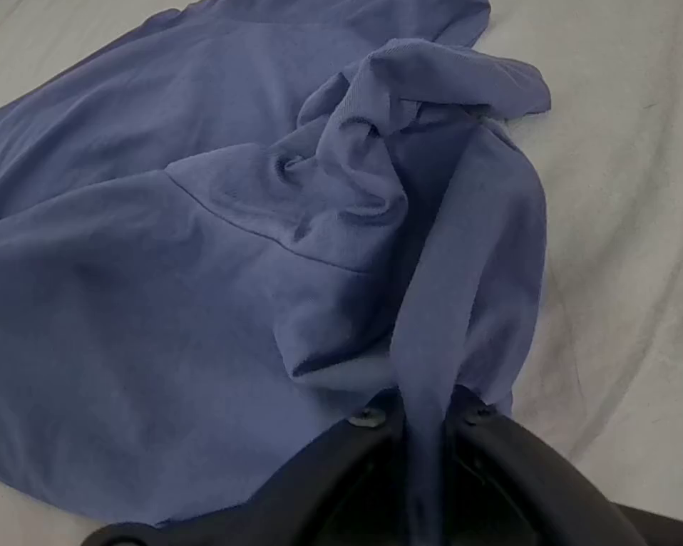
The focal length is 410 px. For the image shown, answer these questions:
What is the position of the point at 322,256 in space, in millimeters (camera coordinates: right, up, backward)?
(-7, 6, -142)

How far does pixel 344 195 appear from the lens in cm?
14.1

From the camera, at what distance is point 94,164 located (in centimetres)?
22.5

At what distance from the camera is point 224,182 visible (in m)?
0.16

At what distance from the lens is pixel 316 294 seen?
142mm

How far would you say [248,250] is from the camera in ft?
0.52

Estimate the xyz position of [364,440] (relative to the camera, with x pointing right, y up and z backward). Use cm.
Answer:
(0.4, -3.6, -8.4)

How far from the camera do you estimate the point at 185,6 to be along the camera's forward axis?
0.919 feet

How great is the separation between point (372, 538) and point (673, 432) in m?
0.12

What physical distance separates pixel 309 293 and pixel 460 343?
5.6 centimetres

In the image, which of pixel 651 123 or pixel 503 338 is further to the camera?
pixel 651 123

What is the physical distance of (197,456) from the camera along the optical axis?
164 millimetres

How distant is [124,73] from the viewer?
0.25 m

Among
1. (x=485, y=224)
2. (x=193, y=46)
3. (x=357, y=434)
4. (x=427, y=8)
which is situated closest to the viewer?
(x=357, y=434)

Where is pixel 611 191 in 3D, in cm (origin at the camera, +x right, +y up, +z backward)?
(11.7, 3.3, -14.6)

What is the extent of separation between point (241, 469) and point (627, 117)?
0.795ft

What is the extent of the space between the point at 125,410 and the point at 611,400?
206mm

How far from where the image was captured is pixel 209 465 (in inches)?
6.38

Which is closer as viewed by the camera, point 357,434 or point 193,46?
point 357,434

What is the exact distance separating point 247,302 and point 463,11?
18.9 centimetres

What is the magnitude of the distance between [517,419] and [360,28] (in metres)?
0.21

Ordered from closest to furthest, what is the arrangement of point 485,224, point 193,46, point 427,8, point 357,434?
point 357,434 → point 485,224 → point 427,8 → point 193,46
